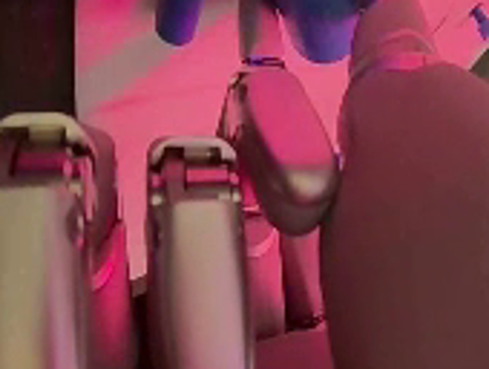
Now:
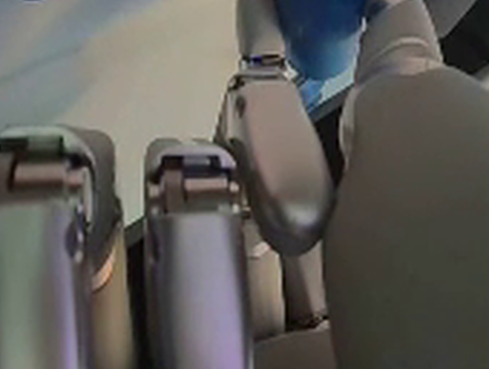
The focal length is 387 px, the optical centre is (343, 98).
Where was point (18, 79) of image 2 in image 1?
[122, 112]
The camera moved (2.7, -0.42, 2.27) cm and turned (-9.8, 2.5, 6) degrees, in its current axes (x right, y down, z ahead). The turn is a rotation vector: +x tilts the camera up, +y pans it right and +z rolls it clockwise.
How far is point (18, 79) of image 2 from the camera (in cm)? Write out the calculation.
Match in image 1: (122, 112)
Lens distortion: too large to triangulate
Depth ≈ 11.9 cm
